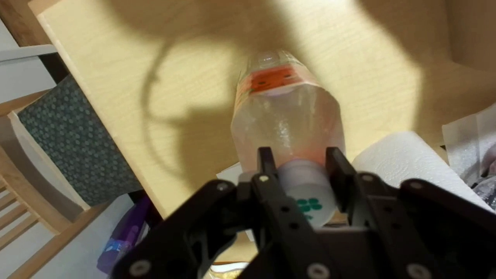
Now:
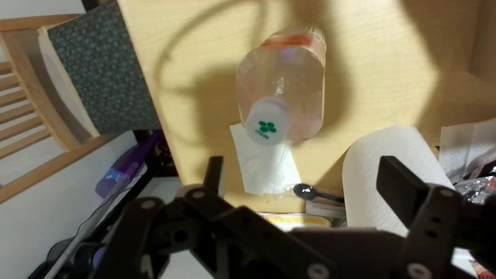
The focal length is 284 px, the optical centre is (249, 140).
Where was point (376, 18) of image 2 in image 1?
[339, 29]
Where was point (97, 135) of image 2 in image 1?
[87, 207]
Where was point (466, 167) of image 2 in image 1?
[481, 162]
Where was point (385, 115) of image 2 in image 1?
[378, 126]
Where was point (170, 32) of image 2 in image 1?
[131, 91]
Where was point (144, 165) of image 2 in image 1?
[145, 226]
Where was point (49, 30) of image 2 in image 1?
[18, 113]
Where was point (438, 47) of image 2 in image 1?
[413, 43]
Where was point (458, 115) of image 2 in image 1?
[455, 108]
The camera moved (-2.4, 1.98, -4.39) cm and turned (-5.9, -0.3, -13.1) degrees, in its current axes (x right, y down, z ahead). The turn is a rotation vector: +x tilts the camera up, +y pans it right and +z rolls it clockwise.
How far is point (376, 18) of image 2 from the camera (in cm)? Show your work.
Match in image 1: (339, 29)
Lens distortion: small
Without the rotation = (339, 29) rotated by (5.9, 0.3, 13.1) degrees = (372, 19)
Disparity in x = 372 - 376 = -4 px, too small to triangulate
Depth by eye ≈ 41.1 cm
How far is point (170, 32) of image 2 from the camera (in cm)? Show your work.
Match in image 1: (131, 91)
Lens distortion: small
Without the rotation = (131, 91) rotated by (5.9, 0.3, 13.1) degrees = (147, 34)
Disparity in x = 147 - 170 = -23 px
Pixels from centre = 147 - 249 = -102 px
Depth = (focal length * move right - pixels from centre * move ahead) / disparity = (284 * (-2.4) - (-102) * (-4.39)) / (-23) = (-681.6 - 447.78) / (-23) = -1129.38 / (-23) = 49.1 cm
